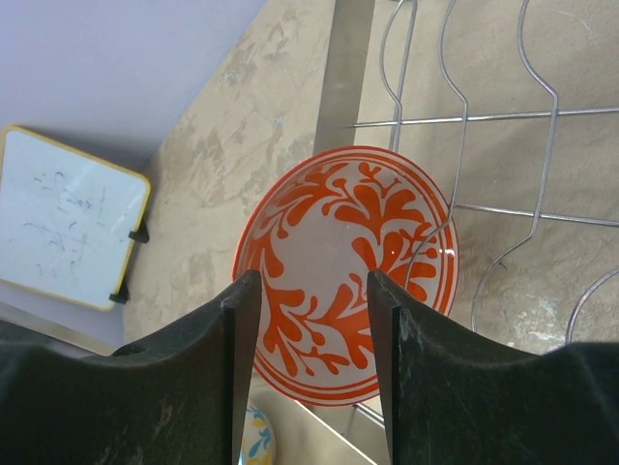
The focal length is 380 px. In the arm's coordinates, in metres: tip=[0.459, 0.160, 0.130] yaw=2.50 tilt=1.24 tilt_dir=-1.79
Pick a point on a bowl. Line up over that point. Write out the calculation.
Bowl: at (351, 212)
Going straight down, the gripper lands at: (430, 281)
Gap right in the image ~ -0.025 m
Gap up in the image ~ 0.036 m
Image right, in the arm's axes = (cos(yaw), sin(yaw)) = (cos(2.50), sin(2.50)) = (-0.801, 0.598)
Image up, in the arm's axes = (-sin(yaw), cos(yaw)) = (-0.598, -0.801)
Move = gap right * image right + gap up * image up = -0.025 * (-0.801, 0.598) + 0.036 * (-0.598, -0.801) = (-0.002, -0.044) m
Goal = tip + move = (0.459, 0.160) + (-0.002, -0.044) = (0.457, 0.116) m
Distance to move = sqrt((-0.002)**2 + (-0.044)**2) = 0.044 m
Lined up before moving (within 0.02 m)? 0.044 >= 0.02, so no
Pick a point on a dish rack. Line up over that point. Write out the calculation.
Dish rack: at (520, 157)
Going straight down, the gripper lands at: (430, 281)
Gap right in the image ~ 0.039 m
Gap up in the image ~ 0.065 m
Image right, in the arm's axes = (cos(yaw), sin(yaw)) = (cos(2.50), sin(2.50)) = (-0.801, 0.598)
Image up, in the arm's axes = (-sin(yaw), cos(yaw)) = (-0.598, -0.801)
Move = gap right * image right + gap up * image up = 0.039 * (-0.801, 0.598) + 0.065 * (-0.598, -0.801) = (-0.070, -0.029) m
Goal = tip + move = (0.459, 0.160) + (-0.070, -0.029) = (0.389, 0.131) m
Distance to move = sqrt((-0.070)**2 + (-0.029)**2) = 0.076 m
Lined up before moving (within 0.02 m)? 0.076 >= 0.02, so no
